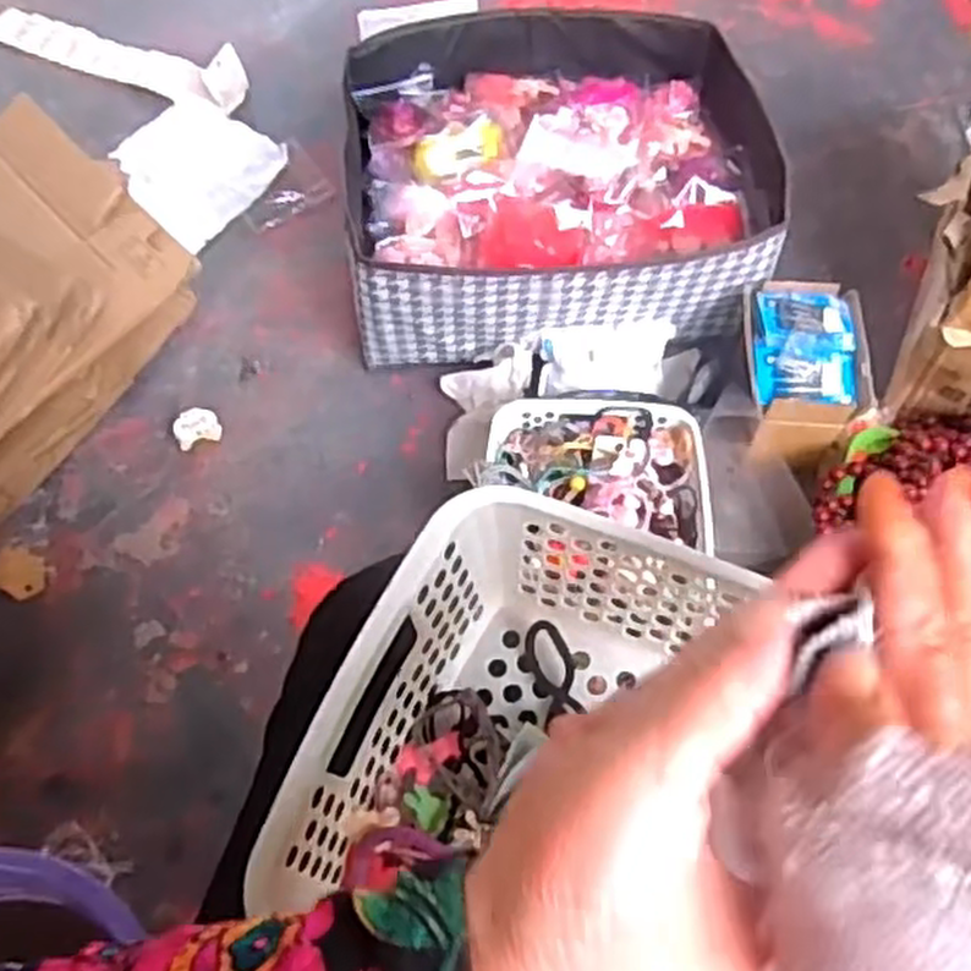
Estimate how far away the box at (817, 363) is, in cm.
92.6
